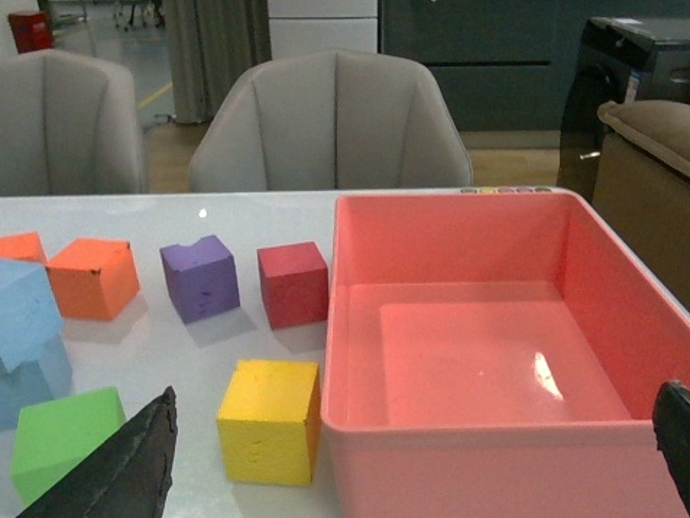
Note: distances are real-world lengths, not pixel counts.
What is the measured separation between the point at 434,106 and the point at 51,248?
25.66 inches

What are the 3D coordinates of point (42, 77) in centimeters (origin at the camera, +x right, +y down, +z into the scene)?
(-56.0, -33.6, 106.8)

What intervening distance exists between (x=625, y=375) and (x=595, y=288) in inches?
3.65

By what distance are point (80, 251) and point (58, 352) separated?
142mm

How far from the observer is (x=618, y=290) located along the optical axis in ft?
1.583

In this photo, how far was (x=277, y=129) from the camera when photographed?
3.460ft

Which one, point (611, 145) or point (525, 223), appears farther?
point (611, 145)

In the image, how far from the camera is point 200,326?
57.8 centimetres

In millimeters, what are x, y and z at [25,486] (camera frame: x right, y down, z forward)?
(-195, 139, 345)

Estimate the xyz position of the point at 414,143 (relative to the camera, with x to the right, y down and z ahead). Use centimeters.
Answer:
(12.3, -20.3, 102.6)

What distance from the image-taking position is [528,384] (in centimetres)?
48.9

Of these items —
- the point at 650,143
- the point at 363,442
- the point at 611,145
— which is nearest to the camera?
the point at 363,442

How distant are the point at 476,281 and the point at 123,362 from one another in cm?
37.1

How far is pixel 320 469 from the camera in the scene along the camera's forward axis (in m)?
0.412

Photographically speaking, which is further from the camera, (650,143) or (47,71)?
(650,143)

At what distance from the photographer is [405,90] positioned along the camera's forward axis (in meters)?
1.033

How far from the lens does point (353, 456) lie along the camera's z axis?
1.033 ft

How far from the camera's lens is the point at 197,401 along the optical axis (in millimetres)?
481

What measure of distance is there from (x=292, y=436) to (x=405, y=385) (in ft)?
0.477

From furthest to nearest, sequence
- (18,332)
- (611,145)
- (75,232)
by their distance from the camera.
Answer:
(611,145), (75,232), (18,332)

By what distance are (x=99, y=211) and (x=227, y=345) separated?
40.3 centimetres

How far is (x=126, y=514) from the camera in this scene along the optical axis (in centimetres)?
8.0

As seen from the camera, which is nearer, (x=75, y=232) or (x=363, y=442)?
(x=363, y=442)
